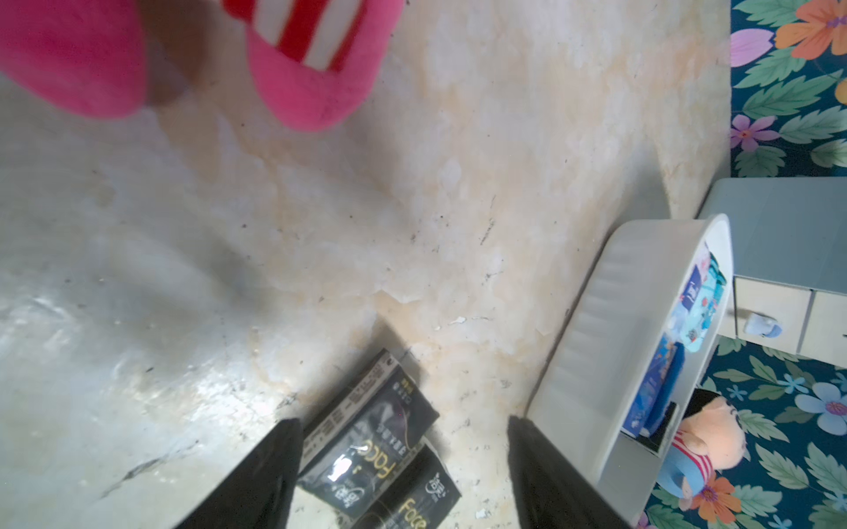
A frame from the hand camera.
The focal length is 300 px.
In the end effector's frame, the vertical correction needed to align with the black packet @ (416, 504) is 3.6 in down.
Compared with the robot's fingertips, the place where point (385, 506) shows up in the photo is lower.
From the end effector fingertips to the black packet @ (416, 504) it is 3.8 in.
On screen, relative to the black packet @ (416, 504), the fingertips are higher.
